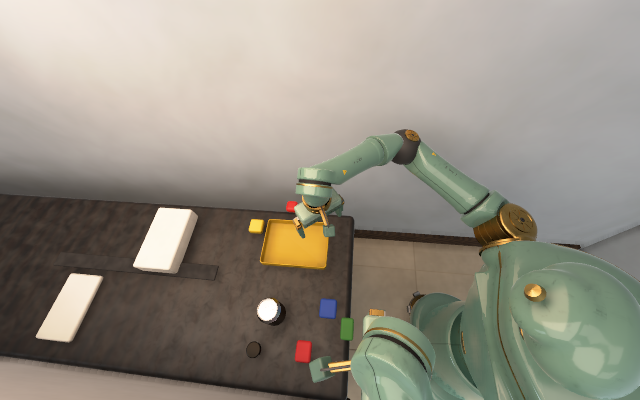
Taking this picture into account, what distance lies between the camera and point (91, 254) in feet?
3.070

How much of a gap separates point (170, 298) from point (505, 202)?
39.58 inches

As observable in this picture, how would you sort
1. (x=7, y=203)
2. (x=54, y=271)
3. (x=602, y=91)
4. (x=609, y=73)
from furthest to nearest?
(x=7, y=203)
(x=54, y=271)
(x=602, y=91)
(x=609, y=73)

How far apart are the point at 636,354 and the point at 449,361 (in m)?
0.732

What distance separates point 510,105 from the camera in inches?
29.47

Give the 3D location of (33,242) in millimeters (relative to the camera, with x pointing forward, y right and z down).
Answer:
(984, -1075, 159)

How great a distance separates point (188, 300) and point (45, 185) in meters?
1.423

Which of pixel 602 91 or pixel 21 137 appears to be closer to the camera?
pixel 602 91

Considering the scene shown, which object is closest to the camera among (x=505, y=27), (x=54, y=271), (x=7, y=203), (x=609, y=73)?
(x=505, y=27)

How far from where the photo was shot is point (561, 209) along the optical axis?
1194mm

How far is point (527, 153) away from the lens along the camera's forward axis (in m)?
0.908

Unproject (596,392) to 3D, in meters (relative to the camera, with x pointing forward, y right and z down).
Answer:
(0.303, 0.320, 0.223)

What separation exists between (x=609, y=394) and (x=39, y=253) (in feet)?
4.954

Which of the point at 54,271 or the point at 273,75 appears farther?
the point at 54,271

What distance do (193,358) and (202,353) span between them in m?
0.027

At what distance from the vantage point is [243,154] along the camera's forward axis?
107.7 cm

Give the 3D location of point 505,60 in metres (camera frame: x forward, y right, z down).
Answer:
(0.640, 0.453, -0.341)

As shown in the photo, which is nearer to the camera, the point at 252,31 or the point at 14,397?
the point at 14,397

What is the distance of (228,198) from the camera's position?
4.714 ft

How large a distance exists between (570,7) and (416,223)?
1073 mm

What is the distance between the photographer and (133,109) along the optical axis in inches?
36.05

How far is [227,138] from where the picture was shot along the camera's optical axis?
1.000 m

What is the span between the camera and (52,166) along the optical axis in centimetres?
132.6
